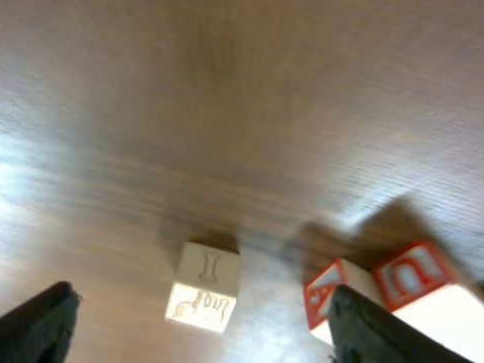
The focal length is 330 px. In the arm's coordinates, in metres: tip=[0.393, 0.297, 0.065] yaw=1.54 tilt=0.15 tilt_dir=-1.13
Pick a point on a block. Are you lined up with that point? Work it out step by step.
Block: at (202, 300)
Going straight down, the gripper lands at: (221, 183)
Gap right in the picture ~ -0.005 m
Gap up in the picture ~ -0.047 m
Picture right, in the arm's axes = (cos(yaw), sin(yaw)) = (cos(1.54), sin(1.54)) = (0.031, 1.000)
Picture up, in the arm's axes = (-sin(yaw), cos(yaw)) = (-1.000, 0.031)
Move = gap right * picture right + gap up * picture up = -0.005 * (0.031, 1.000) + (-0.047) * (-1.000, 0.031) = (0.047, -0.006) m
Goal = tip + move = (0.393, 0.297) + (0.047, -0.006) = (0.440, 0.291) m
Distance to move = sqrt(0.047**2 + (-0.006)**2) = 0.047 m
Lined up (within 0.02 m)? 0.047 >= 0.02, so no
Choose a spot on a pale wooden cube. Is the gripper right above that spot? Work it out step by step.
Pale wooden cube: at (431, 298)
Going straight down, the gripper lands at: (221, 183)
Gap right in the picture ~ 0.091 m
Gap up in the picture ~ -0.031 m
Picture right, in the arm's axes = (cos(yaw), sin(yaw)) = (cos(1.54), sin(1.54)) = (0.031, 1.000)
Picture up, in the arm's axes = (-sin(yaw), cos(yaw)) = (-1.000, 0.031)
Move = gap right * picture right + gap up * picture up = 0.091 * (0.031, 1.000) + (-0.031) * (-1.000, 0.031) = (0.034, 0.090) m
Goal = tip + move = (0.393, 0.297) + (0.034, 0.090) = (0.427, 0.387) m
Distance to move = sqrt(0.034**2 + 0.090**2) = 0.096 m
Lined up (within 0.02 m)? 0.096 >= 0.02, so no
